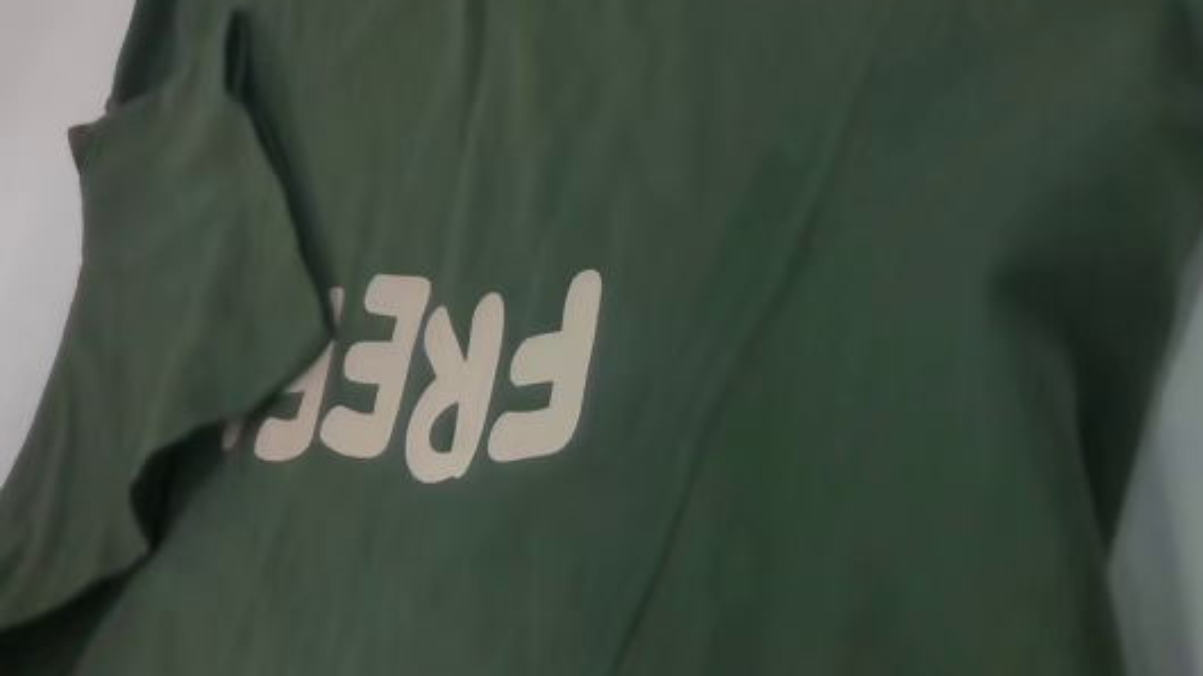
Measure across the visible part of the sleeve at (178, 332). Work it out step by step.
Real span ≈ 20.2 cm
Opposite edges: (134, 563), (240, 17)
Apparent span = √((240 - 134)² + (563 - 17)²) = 556 px
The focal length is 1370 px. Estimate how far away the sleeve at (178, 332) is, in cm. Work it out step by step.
Distance = focal length × real span / apparent span = 1370 × 20.2 / 556 = 49.8 cm
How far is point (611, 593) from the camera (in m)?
0.298
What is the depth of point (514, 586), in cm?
32.1
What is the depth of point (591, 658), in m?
0.297
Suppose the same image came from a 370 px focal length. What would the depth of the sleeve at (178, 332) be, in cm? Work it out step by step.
Distance = focal length × real span / apparent span = 370 × 20.2 / 556 = 13.4 cm
